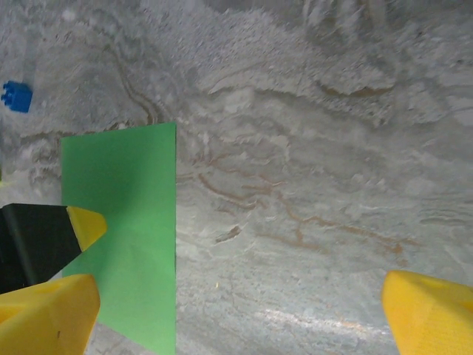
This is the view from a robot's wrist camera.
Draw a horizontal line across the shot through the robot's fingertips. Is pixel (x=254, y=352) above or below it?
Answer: Below.
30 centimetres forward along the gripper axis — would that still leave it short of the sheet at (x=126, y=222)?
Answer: Nope.
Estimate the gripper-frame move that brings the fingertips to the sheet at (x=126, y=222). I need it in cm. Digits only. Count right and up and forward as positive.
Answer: -10.5, -8.0, 15.7
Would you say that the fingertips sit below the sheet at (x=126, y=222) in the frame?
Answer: Yep.
